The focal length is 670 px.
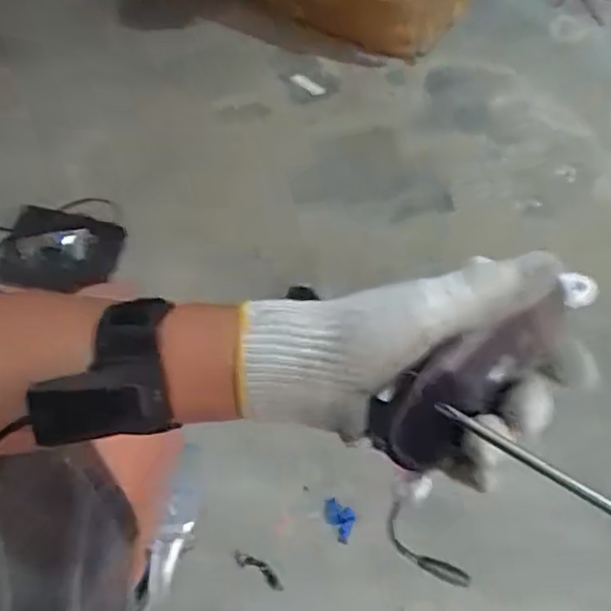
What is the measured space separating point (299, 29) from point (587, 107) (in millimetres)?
609

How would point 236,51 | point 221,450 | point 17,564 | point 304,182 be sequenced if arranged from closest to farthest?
point 17,564 < point 221,450 < point 304,182 < point 236,51

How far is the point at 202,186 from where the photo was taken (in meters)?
1.186

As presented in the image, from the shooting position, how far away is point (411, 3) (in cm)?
120.3

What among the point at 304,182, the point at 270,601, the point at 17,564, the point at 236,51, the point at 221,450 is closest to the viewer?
the point at 17,564

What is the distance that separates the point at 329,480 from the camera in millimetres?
891

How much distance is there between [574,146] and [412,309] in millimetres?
996

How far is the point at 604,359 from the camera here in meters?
1.147

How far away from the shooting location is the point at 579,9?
1423 mm

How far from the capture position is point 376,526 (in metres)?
0.858

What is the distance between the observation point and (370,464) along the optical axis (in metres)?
0.881

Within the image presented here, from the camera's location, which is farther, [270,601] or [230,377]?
[270,601]

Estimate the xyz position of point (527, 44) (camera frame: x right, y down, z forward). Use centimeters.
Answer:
(46.0, -54.1, 138.7)

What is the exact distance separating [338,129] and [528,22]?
1.738 feet

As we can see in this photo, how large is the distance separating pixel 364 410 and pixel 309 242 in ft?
2.949

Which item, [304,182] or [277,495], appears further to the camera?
[304,182]

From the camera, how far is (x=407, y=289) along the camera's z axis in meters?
0.336

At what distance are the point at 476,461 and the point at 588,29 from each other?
1.305 m

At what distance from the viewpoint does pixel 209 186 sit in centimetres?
118.3

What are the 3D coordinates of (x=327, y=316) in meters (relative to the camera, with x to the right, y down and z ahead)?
(0.011, 0.006, 0.348)

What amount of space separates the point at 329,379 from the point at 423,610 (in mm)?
570

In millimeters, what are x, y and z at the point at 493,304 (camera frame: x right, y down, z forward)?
(92, 0, 331)

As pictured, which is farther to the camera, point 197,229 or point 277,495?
point 197,229
